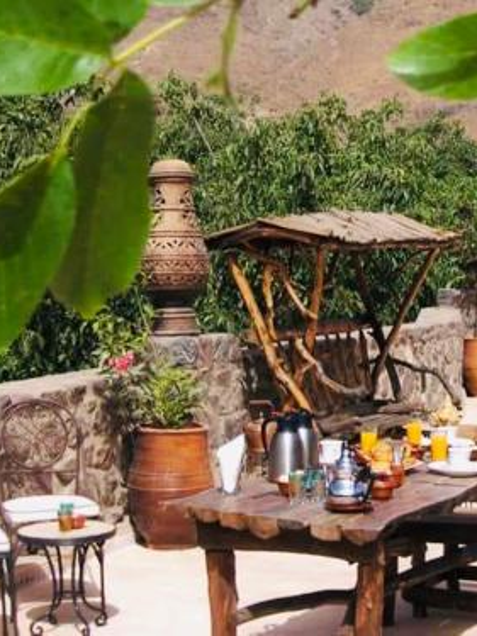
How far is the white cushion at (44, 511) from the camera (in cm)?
536.3
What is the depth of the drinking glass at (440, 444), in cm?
490.2
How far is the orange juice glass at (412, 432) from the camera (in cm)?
519.5
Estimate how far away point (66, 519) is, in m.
5.066
